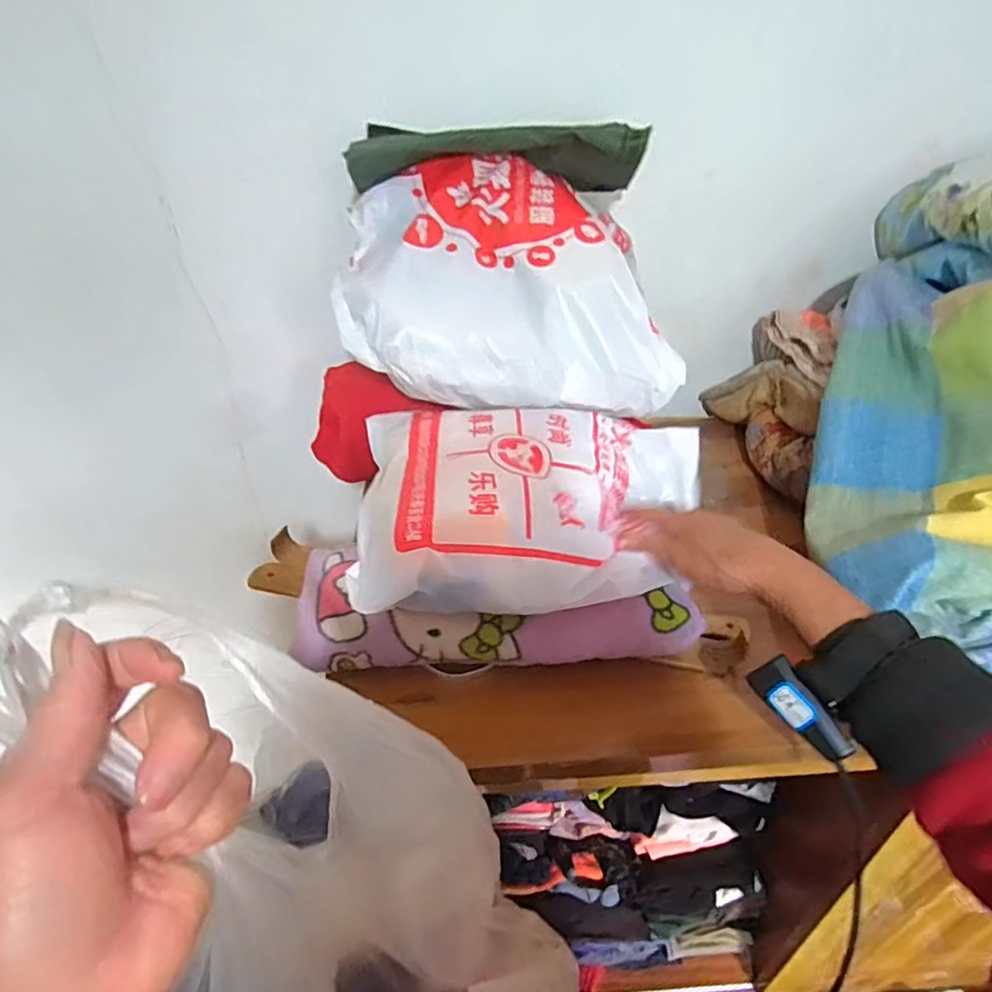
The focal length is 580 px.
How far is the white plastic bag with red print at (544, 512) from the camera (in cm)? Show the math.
Edge pixels: (360, 505), (698, 505)
Actual size ≈ 27.8 cm
Size in the image = 698 − 360 = 338 px
Distance = focal length × actual size ÷ size in the image = 580 × 27.8 ÷ 338 = 47.7 cm
